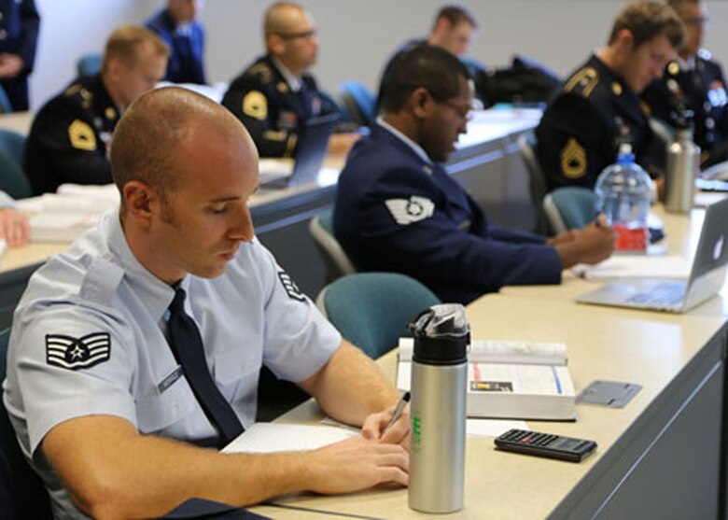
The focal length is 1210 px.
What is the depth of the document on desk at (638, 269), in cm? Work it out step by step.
Edge pixels: (572, 269), (691, 265)
Actual span ≈ 31.2 cm
Span in pixels = √((691 − 572)² + (269 − 265)²) = 119 px
Distance from the camera = focal length × actual span ÷ span in pixels = 1210 × 31.2 ÷ 119 = 317.2 cm
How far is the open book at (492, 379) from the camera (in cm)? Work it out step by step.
Edge pixels: (396, 375), (573, 383)
Actual span ≈ 30.2 cm
Span in pixels = √((573 − 396)² + (383 − 375)²) = 177 px
Distance from the camera = focal length × actual span ÷ span in pixels = 1210 × 30.2 ÷ 177 = 206.5 cm
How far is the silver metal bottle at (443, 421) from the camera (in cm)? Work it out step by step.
Edge pixels: (442, 304), (436, 514)
Actual span ≈ 25.8 cm
Span in pixels = √((442 − 436)² + (514 − 304)²) = 210 px
Distance from the camera = focal length × actual span ÷ span in pixels = 1210 × 25.8 ÷ 210 = 148.7 cm
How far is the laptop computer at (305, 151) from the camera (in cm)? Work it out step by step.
Edge pixels: (337, 114), (283, 188)
Actual span ≈ 32.2 cm
Span in pixels = √((337 − 283)² + (188 − 114)²) = 92 px
Distance from the camera = focal length × actual span ÷ span in pixels = 1210 × 32.2 ÷ 92 = 423.5 cm
